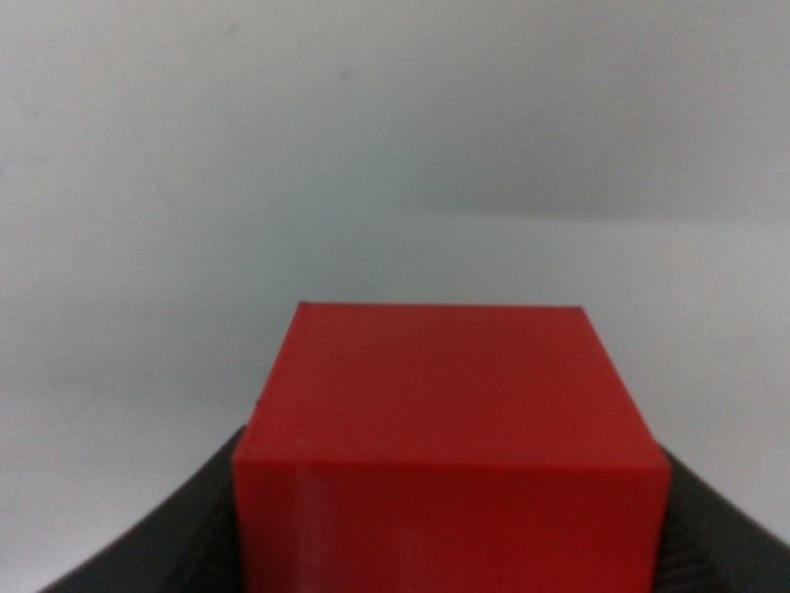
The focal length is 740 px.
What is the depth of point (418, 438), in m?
0.10
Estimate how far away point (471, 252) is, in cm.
19.3
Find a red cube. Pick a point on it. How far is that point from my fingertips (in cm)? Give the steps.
Where the fingertips would meet: at (436, 493), depth ≈ 11.9 cm
Red cube: at (451, 466), depth ≈ 9.4 cm
Ahead = object depth - fingertip depth = 9.4 - 11.9 = -2.5 cm
Right of the fingertips ≈ 0.1 cm
Down from the fingertips ≈ -1.0 cm
Total distance = √(ahead² + right² + down²) = √((-2.5)² + 0.1² + (-1.0)²) = 2.7 cm
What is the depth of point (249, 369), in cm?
20.7
